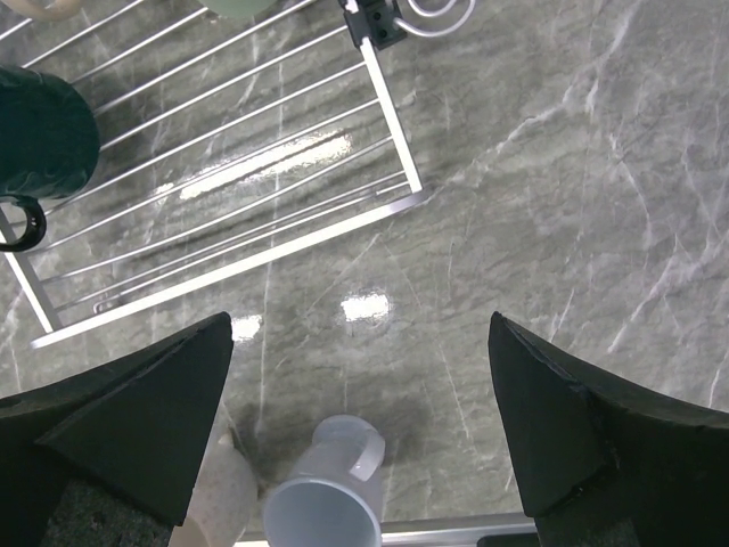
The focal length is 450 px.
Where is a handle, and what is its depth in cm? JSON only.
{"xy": [34, 233], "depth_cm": 31.7}
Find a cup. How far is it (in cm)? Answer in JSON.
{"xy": [327, 504], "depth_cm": 31.9}
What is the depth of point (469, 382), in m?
0.363
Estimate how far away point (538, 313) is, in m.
0.340
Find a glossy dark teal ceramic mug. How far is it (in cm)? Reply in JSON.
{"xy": [49, 133], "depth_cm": 28.4}
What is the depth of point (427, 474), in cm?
39.2
